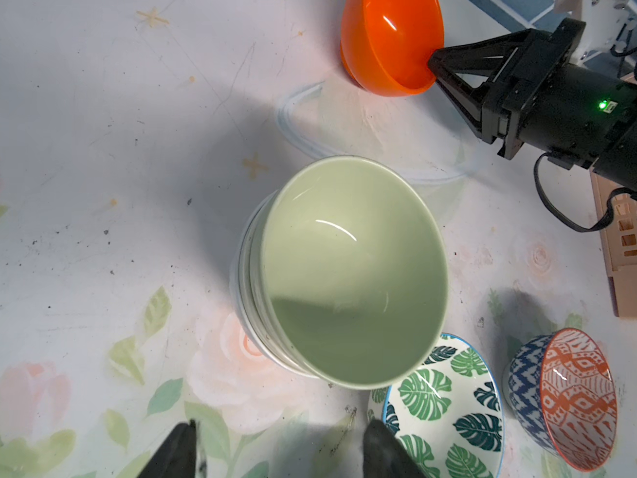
The estimated depth of point column 333, row 202 from the camera is 21.4cm.
The estimated depth of point column 373, row 133 from the camera is 34.1cm.
The distance from the camera to point column 370, row 328 comes out to 21.0cm.
Comparing how far point column 131, row 453 and point column 460, row 152 are from the camera, the nearer is point column 131, row 453.
A straight line from point column 370, row 328 to point column 131, row 453 would be 16.9cm long.
